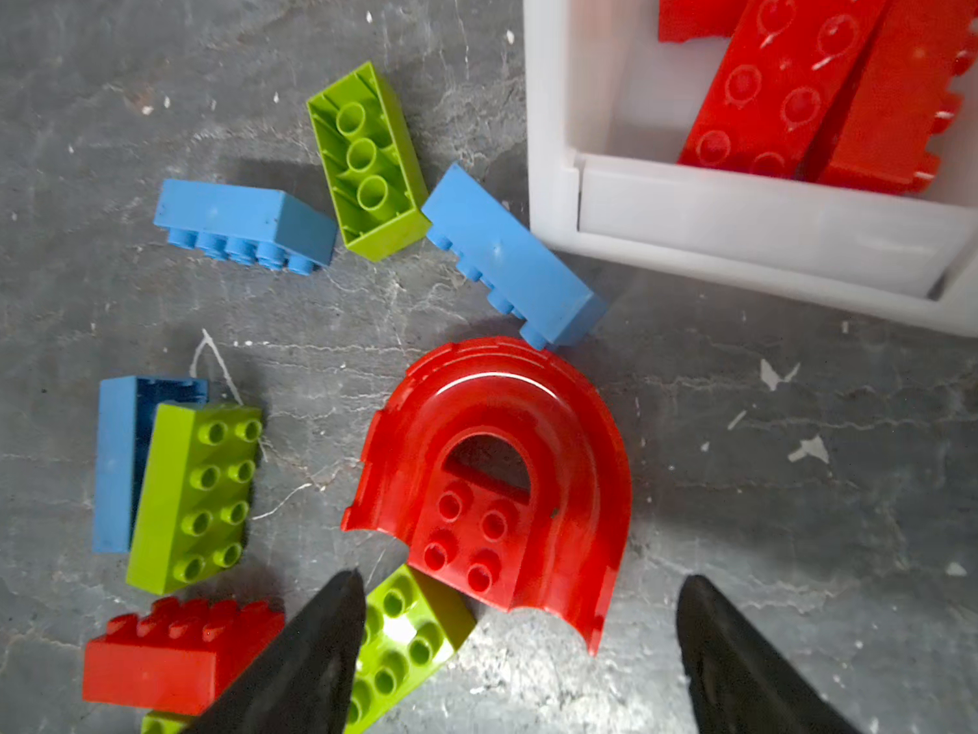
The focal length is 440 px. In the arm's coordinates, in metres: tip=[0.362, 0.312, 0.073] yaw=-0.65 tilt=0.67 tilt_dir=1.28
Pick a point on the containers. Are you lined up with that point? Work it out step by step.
Containers: pixel (735, 224)
Going straight down, the gripper lands at: (562, 529)
Gap right in the image ~ 0.052 m
Gap up in the image ~ 0.080 m
Image right, in the arm's axes = (cos(yaw), sin(yaw)) = (cos(-0.65), sin(-0.65)) = (0.796, -0.605)
Image up, in the arm's axes = (-sin(yaw), cos(yaw)) = (0.605, 0.796)
Move = gap right * image right + gap up * image up = 0.052 * (0.796, -0.605) + 0.080 * (0.605, 0.796) = (0.090, 0.032) m
Goal = tip + move = (0.362, 0.312) + (0.090, 0.032) = (0.452, 0.344) m
Length of the move = sqrt(0.090**2 + 0.032**2) = 0.096 m
Lined up (within 0.02 m)? 0.096 >= 0.02, so no
